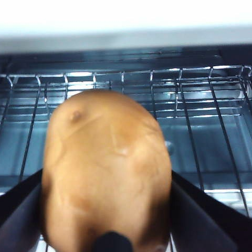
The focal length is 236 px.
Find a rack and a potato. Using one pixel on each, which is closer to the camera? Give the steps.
Rack: pixel (152, 84), depth ≈ 23.2 cm
Potato: pixel (106, 168), depth ≈ 8.2 cm
Depths: 8.2 < 23.2
Closer: potato
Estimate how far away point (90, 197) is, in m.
0.08
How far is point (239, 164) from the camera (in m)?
0.20
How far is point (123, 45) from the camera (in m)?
0.08
